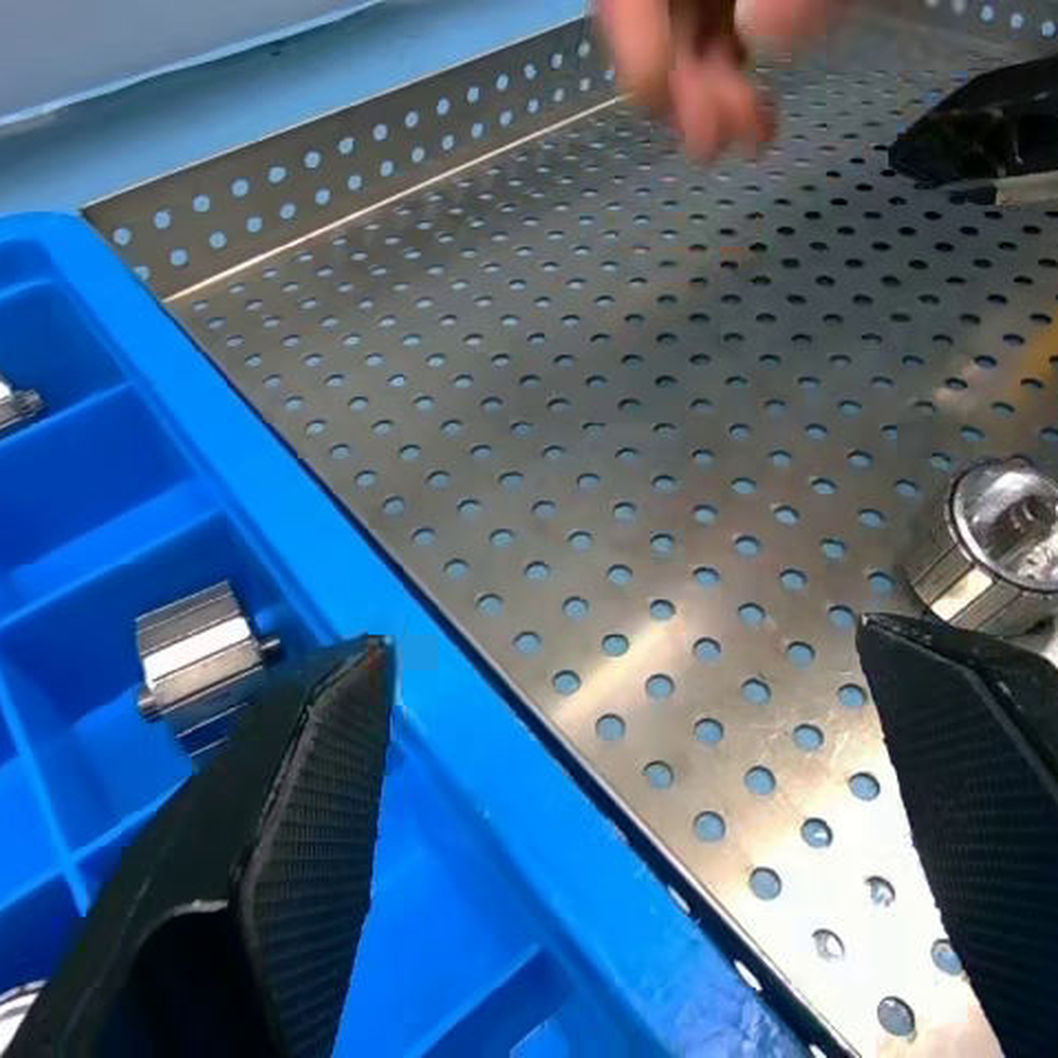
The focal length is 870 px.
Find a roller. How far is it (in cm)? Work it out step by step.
Pixel: (1003, 543)
Edges: (945, 498), (1056, 609)
Apparent span = √((1056 − 945)² + (609 − 498)²) = 157 px
Real span ≈ 3.7 cm
Depth = focal length × real span / apparent span = 870 × 3.7 / 157 = 20.5 cm
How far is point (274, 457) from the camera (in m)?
0.175
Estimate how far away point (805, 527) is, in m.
0.260
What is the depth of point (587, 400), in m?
0.303
